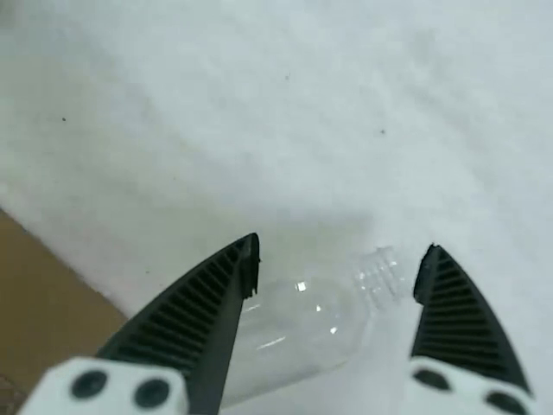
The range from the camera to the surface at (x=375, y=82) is 0.140 meters.
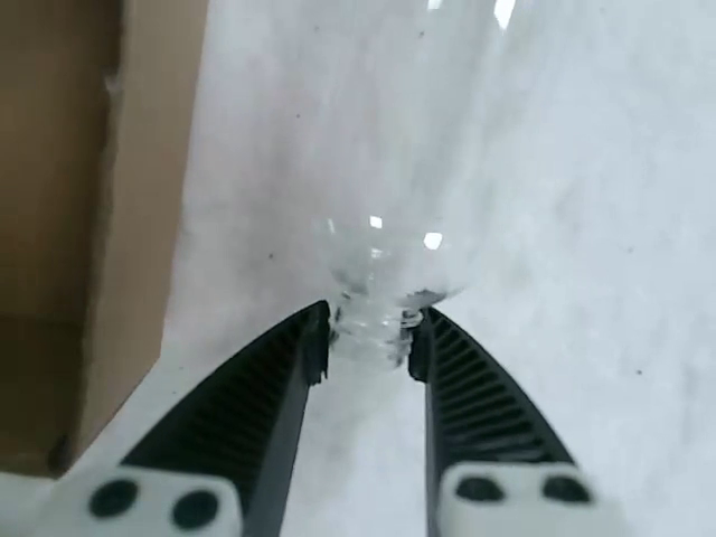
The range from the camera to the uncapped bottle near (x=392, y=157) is 0.146 meters.
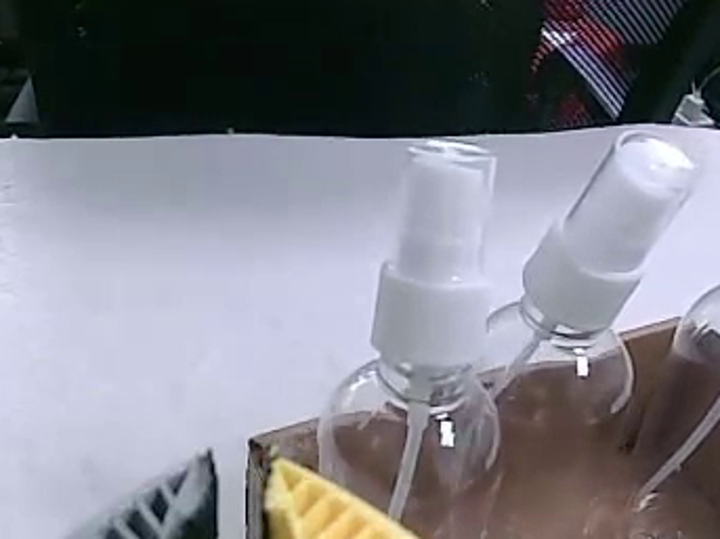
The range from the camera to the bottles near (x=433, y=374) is 0.202 meters.
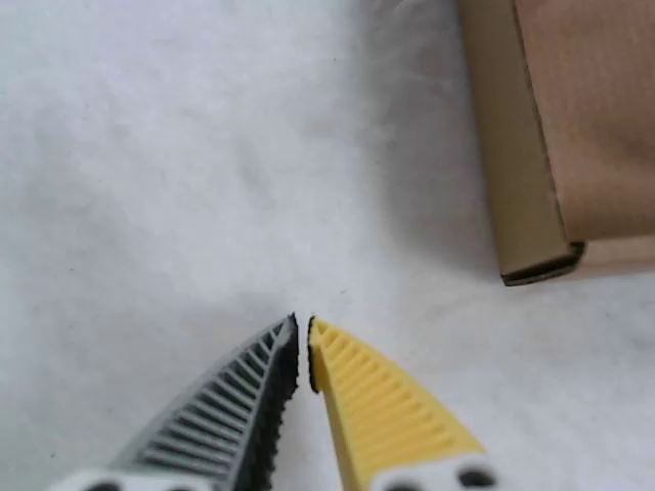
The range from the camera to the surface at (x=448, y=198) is 0.158 meters.
